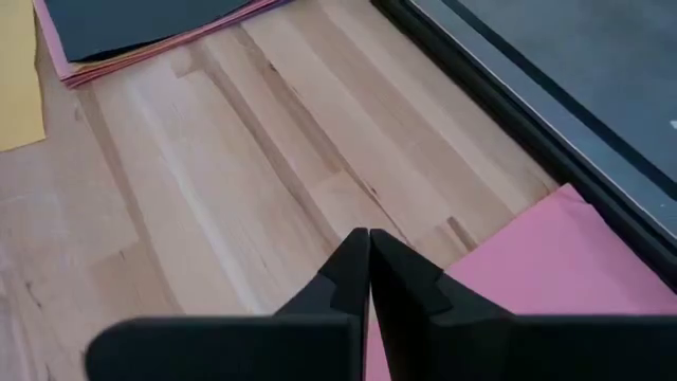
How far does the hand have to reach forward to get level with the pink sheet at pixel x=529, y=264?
0.130 m ahead.
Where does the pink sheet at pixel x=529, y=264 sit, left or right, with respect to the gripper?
Right, as far as I can tell.
